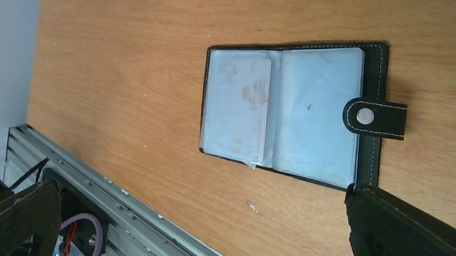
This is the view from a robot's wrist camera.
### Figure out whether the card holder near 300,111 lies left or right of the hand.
Right.

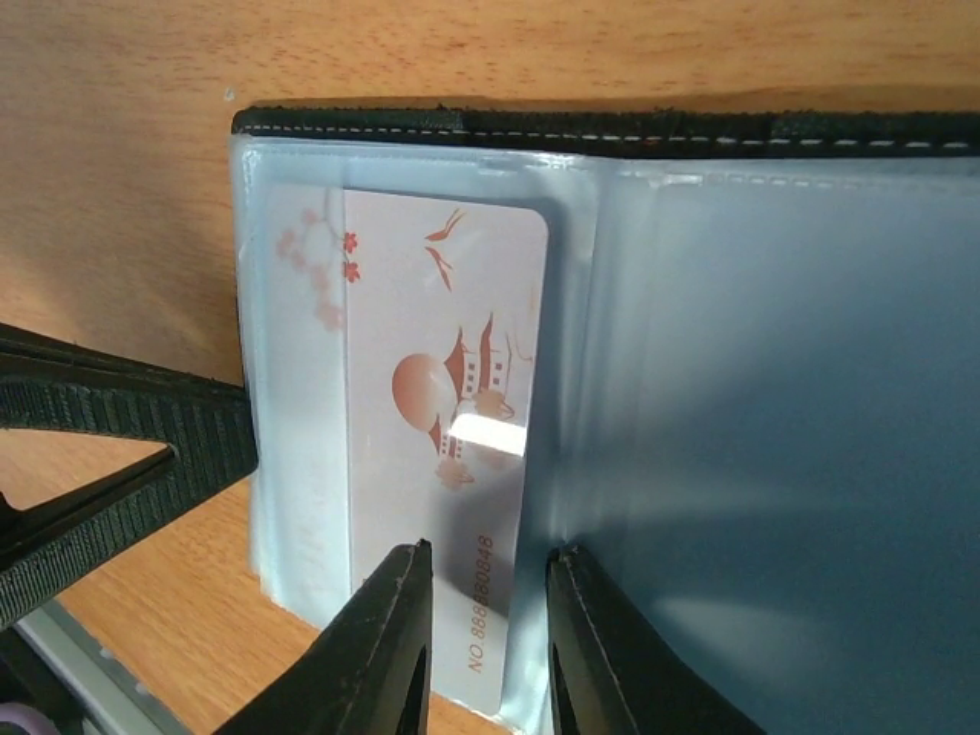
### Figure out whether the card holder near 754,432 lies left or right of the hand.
Right.

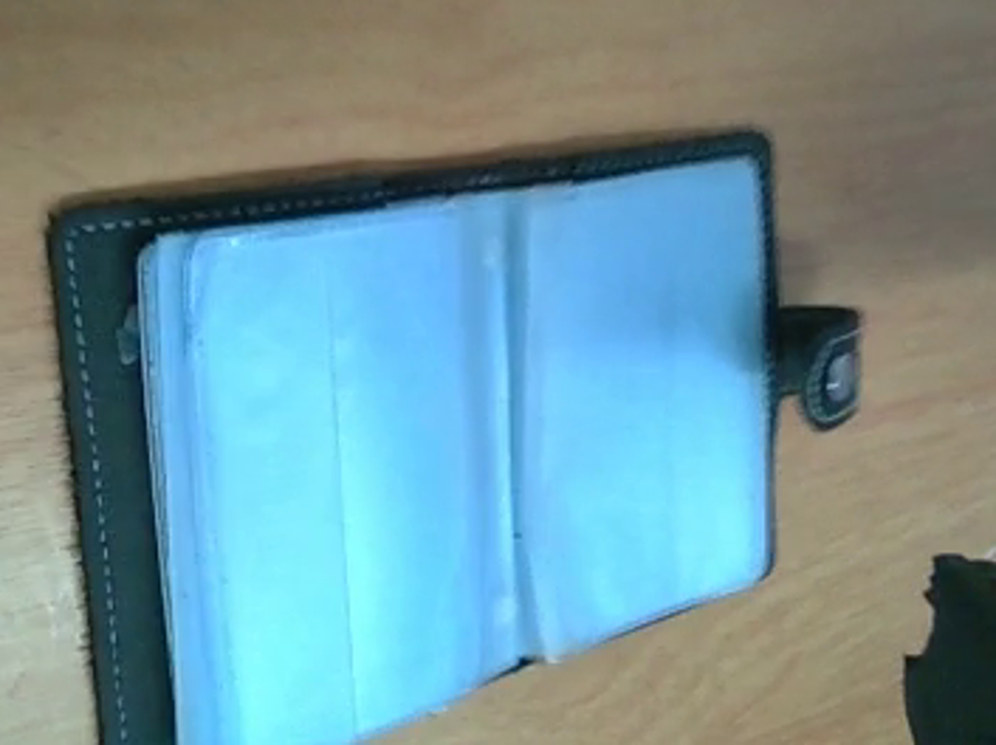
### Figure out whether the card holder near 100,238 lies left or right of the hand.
Left.

